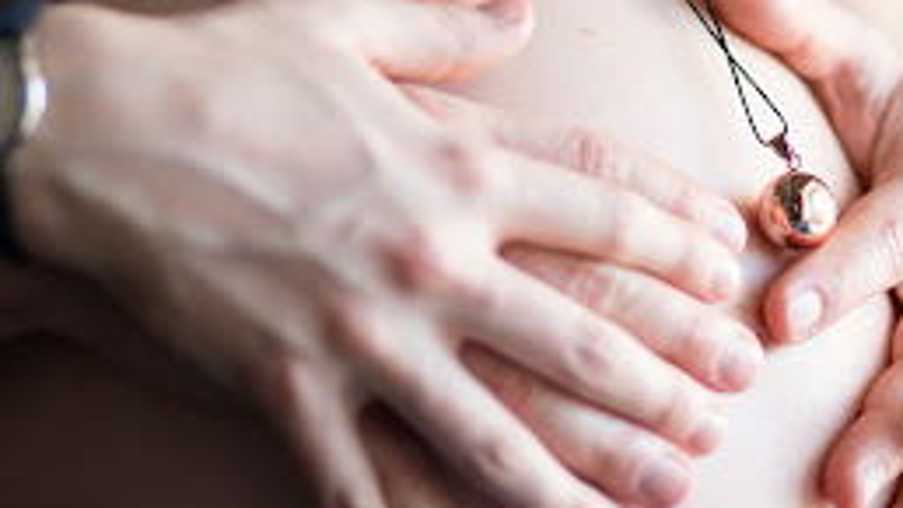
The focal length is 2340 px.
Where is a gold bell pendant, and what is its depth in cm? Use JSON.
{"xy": [796, 204], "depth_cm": 57.3}
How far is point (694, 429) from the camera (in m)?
0.540
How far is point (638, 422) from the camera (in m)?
0.539
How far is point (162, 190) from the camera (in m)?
0.520
